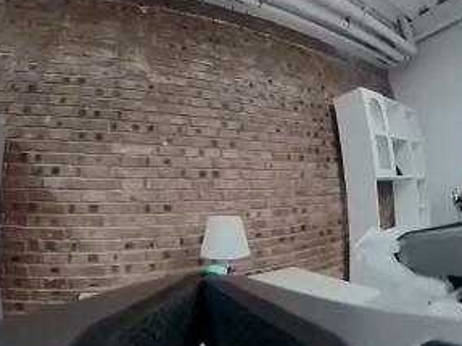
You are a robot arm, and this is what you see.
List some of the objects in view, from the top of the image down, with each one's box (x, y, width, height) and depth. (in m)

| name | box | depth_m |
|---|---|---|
| white bookshelf | [333, 89, 97, 160] | 1.510 |
| white table lamp | [201, 216, 49, 56] | 0.944 |

